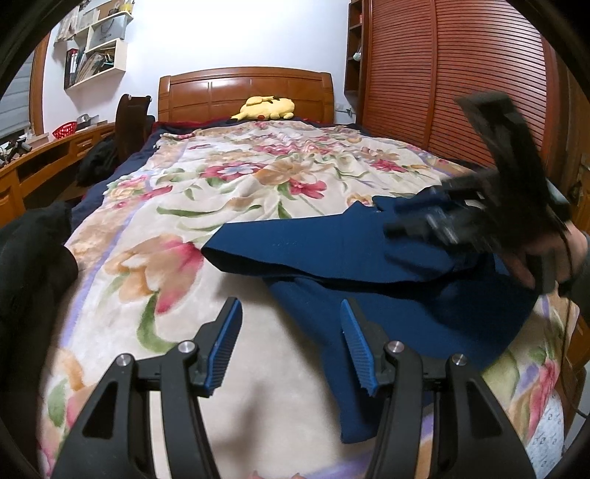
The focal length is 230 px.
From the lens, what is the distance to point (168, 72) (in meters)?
1.233

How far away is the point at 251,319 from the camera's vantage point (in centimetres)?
20.5

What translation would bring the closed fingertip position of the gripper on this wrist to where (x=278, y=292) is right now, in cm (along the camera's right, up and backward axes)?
(-1.2, -0.4, -5.5)

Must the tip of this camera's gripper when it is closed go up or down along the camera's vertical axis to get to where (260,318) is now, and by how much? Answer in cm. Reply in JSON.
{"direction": "down", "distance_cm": 3.5}

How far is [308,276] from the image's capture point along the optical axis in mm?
193

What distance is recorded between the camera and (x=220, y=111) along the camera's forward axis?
1472mm

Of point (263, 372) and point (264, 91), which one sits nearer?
point (263, 372)

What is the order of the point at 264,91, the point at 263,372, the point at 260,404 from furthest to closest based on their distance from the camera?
the point at 264,91 > the point at 263,372 > the point at 260,404

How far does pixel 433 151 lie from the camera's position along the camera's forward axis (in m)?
0.987

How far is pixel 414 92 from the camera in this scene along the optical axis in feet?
3.207

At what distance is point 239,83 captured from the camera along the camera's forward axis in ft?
4.702

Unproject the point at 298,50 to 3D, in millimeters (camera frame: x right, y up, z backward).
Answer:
(43, 1702, -1441)

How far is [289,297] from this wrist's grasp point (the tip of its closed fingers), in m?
0.047

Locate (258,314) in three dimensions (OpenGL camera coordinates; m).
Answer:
(-0.034, -0.067, -0.211)

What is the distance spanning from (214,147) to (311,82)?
1.268 m

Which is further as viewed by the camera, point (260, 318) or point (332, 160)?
point (332, 160)

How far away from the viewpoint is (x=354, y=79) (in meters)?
1.614

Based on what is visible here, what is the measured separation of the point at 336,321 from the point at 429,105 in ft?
4.354

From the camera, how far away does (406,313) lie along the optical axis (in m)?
0.168

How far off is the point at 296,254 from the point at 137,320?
182 mm

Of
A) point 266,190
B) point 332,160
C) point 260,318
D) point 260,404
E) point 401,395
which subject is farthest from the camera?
point 332,160

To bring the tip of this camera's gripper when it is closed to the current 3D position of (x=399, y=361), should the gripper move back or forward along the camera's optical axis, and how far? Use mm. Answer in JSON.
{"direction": "back", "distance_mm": 65}

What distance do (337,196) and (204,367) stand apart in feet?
1.461

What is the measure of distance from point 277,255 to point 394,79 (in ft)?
5.187

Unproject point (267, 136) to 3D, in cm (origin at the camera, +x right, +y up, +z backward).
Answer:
(-14.8, 61.5, -117.8)

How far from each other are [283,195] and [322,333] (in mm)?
346

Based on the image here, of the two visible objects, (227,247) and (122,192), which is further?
(122,192)
